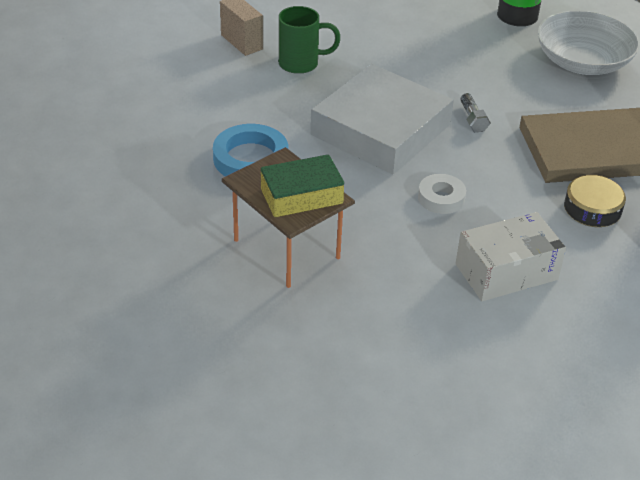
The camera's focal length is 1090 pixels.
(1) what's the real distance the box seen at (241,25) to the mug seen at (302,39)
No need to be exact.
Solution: ~12 centimeters
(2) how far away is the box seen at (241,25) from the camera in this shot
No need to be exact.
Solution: ~185 centimeters
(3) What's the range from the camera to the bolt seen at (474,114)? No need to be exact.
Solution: ~173 centimeters
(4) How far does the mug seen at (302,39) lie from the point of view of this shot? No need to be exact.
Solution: ~180 centimeters
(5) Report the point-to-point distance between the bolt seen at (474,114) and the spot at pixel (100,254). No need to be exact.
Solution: ~63 centimeters
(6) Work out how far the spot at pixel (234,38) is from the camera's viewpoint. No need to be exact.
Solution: ~189 centimeters
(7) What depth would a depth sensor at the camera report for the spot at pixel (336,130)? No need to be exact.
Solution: ~168 centimeters
